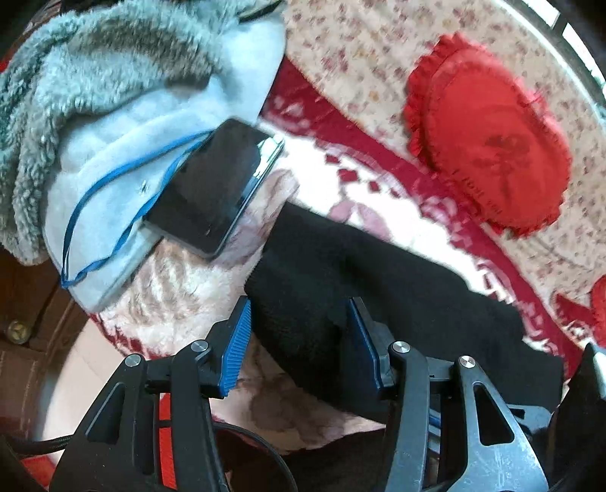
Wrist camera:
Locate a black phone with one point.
x=216, y=189
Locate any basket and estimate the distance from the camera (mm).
I can't find the basket in this picture.
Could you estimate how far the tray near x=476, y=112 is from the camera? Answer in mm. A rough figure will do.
I'd need a view that shows the tray, and this one doesn't.
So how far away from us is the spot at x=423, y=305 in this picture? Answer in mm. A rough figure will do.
It's about 156 millimeters away.
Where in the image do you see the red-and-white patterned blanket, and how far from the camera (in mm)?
x=379, y=163, 284 millimeters
